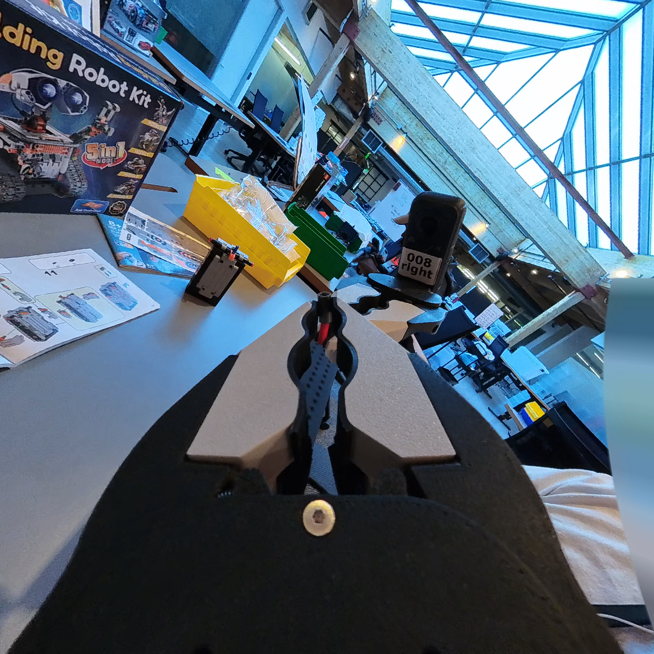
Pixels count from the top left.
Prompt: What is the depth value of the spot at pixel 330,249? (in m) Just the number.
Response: 0.963

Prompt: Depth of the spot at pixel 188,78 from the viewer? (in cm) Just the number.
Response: 192.5

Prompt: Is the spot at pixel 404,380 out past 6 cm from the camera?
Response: Yes

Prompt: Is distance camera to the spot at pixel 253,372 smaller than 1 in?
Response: No

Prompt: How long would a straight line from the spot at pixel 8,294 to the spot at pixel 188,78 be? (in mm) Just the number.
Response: 2457

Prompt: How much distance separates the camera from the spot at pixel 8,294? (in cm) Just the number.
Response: 28.2

